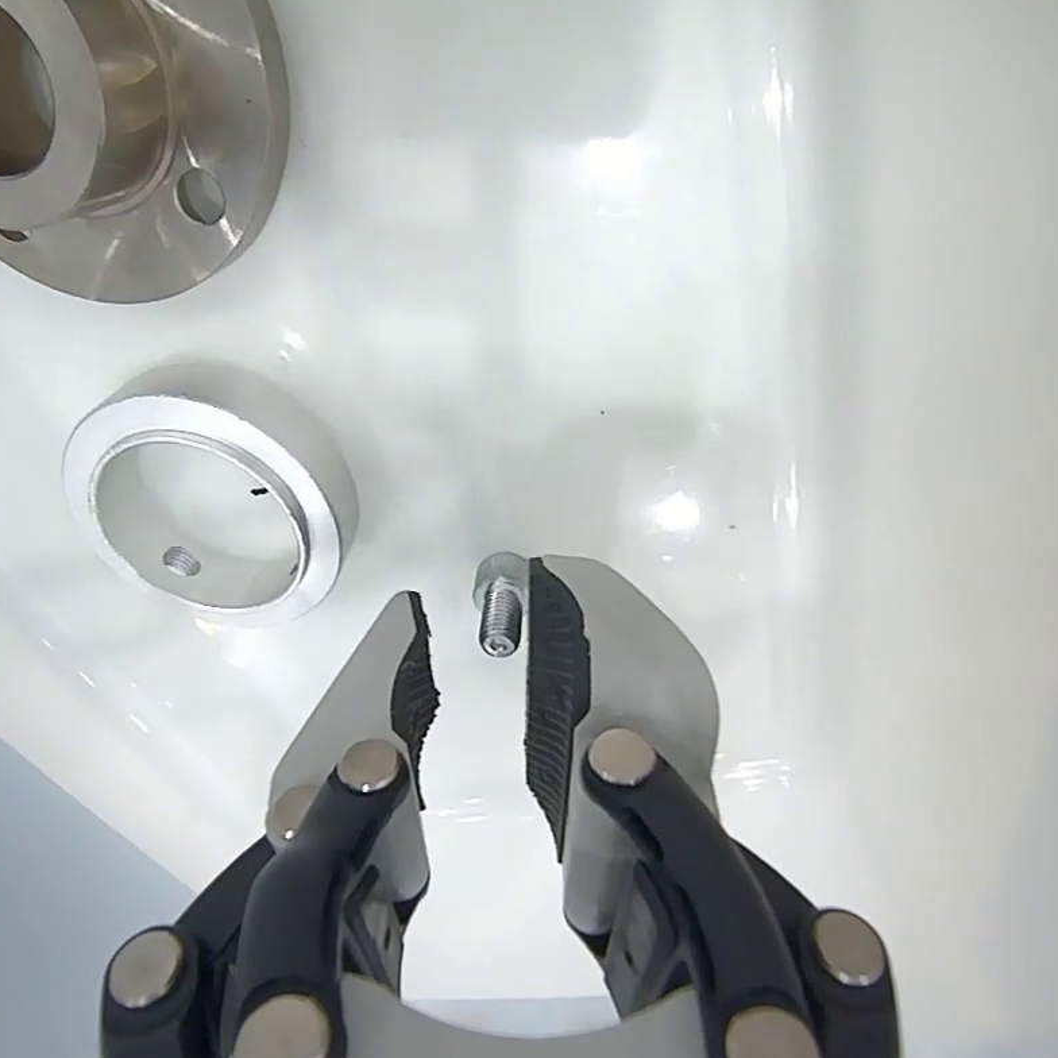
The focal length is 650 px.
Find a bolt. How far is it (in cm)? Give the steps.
Location: (499, 610)
Edge pixels: (497, 658), (503, 552)
Span in the image = √((503 − 497)² + (658 − 552)²) = 106 px
Real span ≈ 2.2 cm
Depth = focal length × real span ÷ span in the image = 650 × 2.2 ÷ 106 = 13.5 cm
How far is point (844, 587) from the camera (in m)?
0.131
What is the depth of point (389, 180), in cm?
8.9
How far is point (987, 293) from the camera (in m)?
0.093
